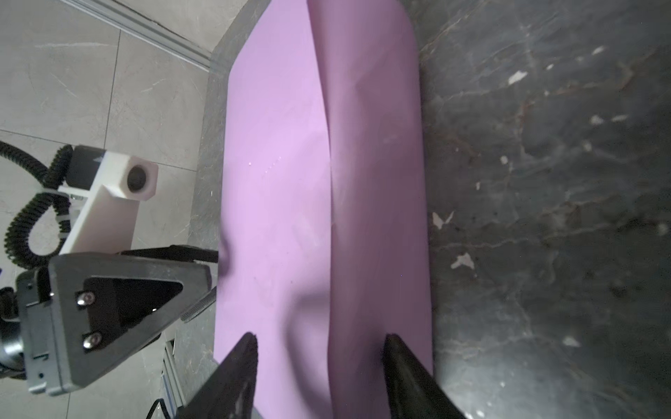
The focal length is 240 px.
1. Along the viewing direction, how far away is point column 171, row 397? Roughly is fine.
Roughly 522 mm.
2. Along the viewing direction, how far away is point column 160, row 54? Roughly is fine.
Roughly 588 mm.
3. Along the viewing direction, how far away is point column 447, row 233? Roughly is fine.
Roughly 133 mm.
4. Along the viewing direction, how far away is point column 244, row 146? Roughly is fine.
Roughly 158 mm.
5. Along the viewing direction, how far away is point column 340, row 194? Roughly is fine.
Roughly 92 mm.
6. Along the viewing direction, how far away is point column 270, row 199? Roughly is fine.
Roughly 125 mm.
7. How much distance separates the camera from point column 371, row 369? Roughly is fine.
About 91 mm.
8. How far is point column 244, row 146 located from point column 171, row 397? Roughly is fine.
Somewhere around 632 mm.
